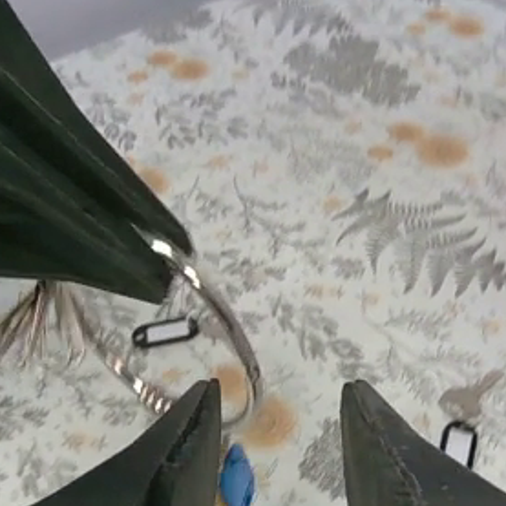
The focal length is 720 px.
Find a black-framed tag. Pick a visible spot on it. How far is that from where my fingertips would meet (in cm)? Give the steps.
Where the fingertips would meet: pixel (282, 395), depth: about 14.9 cm
Black-framed tag: pixel (161, 333), depth: about 51.6 cm
Ahead = object depth - fingertip depth = 51.6 - 14.9 = 36.7 cm
Right of the fingertips: about -8.9 cm
Down from the fingertips: about 0.1 cm
Straight-line distance = sqrt(ahead^2 + right^2 + down^2) = sqrt(36.7^2 + (-8.9)^2 + 0.1^2) = 37.8 cm
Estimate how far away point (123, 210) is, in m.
0.181
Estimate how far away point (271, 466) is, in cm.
44.6
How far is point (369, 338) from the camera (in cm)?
50.8
